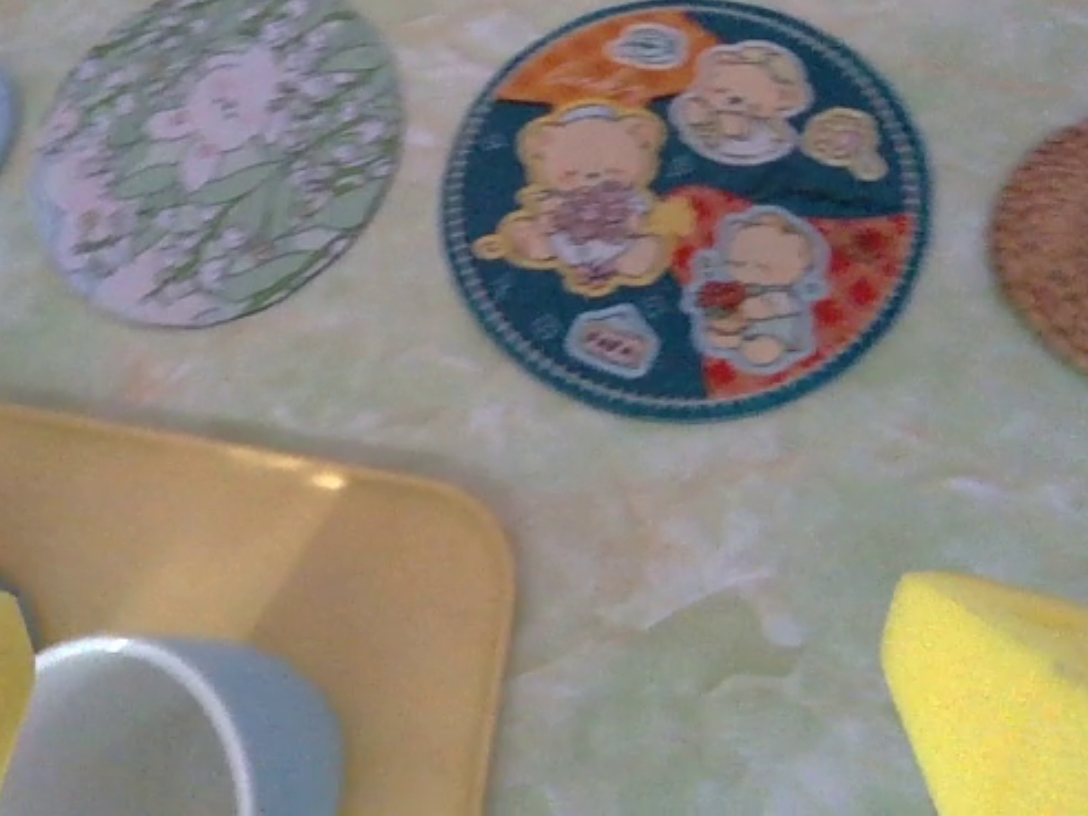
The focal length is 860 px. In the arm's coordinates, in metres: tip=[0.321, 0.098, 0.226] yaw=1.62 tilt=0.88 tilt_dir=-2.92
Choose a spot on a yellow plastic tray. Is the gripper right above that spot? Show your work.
Yellow plastic tray: at (361, 573)
Where the gripper would land: (596, 658)
Error right in the picture ≈ -0.080 m
Error up in the picture ≈ 0.030 m
Picture right, in the arm's axes = (cos(yaw), sin(yaw)) = (cos(1.62), sin(1.62)) = (-0.049, 0.999)
Picture up, in the arm's axes = (-sin(yaw), cos(yaw)) = (-0.999, -0.049)
Move = error right * picture right + error up * picture up = -0.080 * (-0.049, 0.999) + 0.030 * (-0.999, -0.049) = (-0.026, -0.081) m
Goal = tip + move = (0.321, 0.098) + (-0.026, -0.081) = (0.295, 0.017) m
Length of the move = sqrt((-0.026)^2 + (-0.081)^2) = 0.085 m
Lined up (within 0.02 m)? 0.085 >= 0.02, so no
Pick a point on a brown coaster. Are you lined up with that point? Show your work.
Brown coaster: at (1064, 235)
Where the gripper would land: (596, 658)
Error right in the picture ≈ 0.174 m
Error up in the picture ≈ 0.129 m
Picture right, in the arm's axes = (cos(yaw), sin(yaw)) = (cos(1.62), sin(1.62)) = (-0.049, 0.999)
Picture up, in the arm's axes = (-sin(yaw), cos(yaw)) = (-0.999, -0.049)
Move = error right * picture right + error up * picture up = 0.174 * (-0.049, 0.999) + 0.129 * (-0.999, -0.049) = (-0.137, 0.168) m
Goal = tip + move = (0.321, 0.098) + (-0.137, 0.168) = (0.184, 0.266) m
Length of the move = sqrt((-0.137)^2 + 0.168^2) = 0.217 m
Lined up (within 0.02 m)? 0.217 >= 0.02, so no
